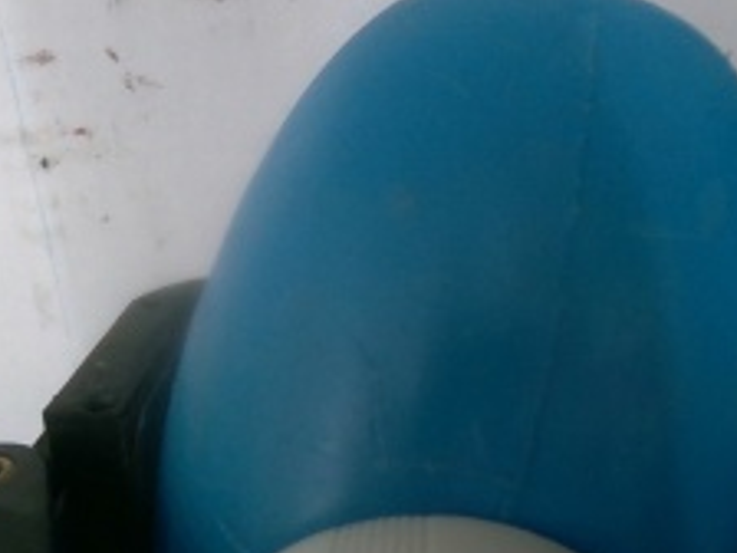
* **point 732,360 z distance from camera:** 7.4 cm
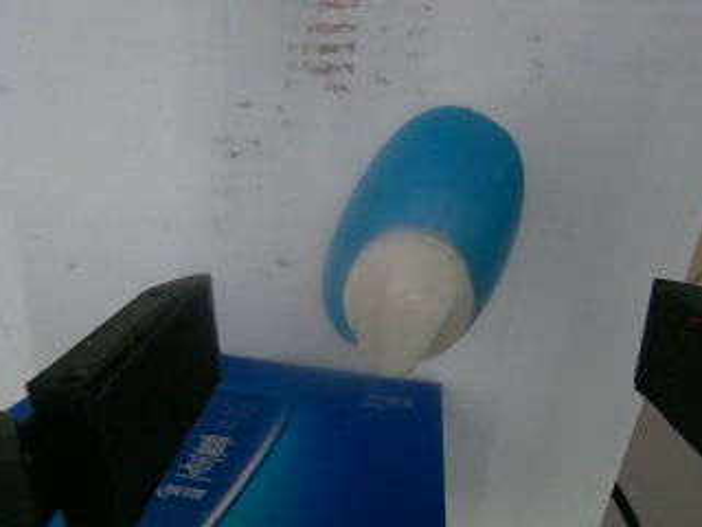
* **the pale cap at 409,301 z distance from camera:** 11.6 cm
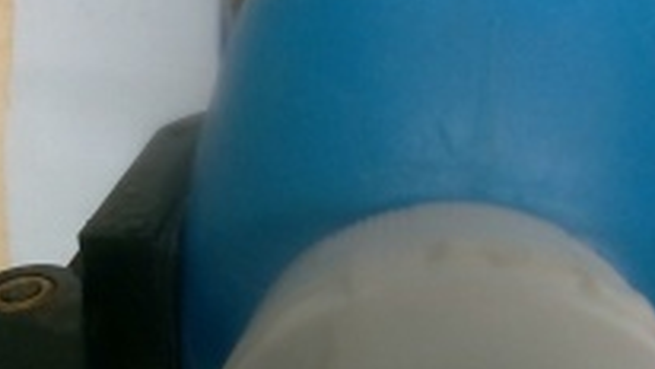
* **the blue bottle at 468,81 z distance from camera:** 6.9 cm
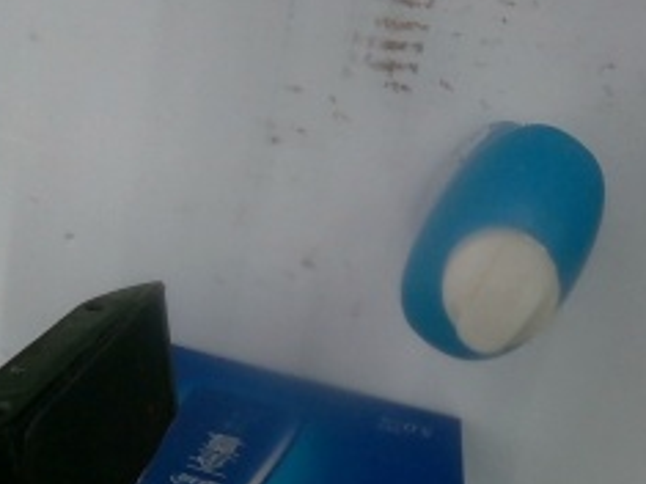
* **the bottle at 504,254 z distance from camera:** 15.8 cm
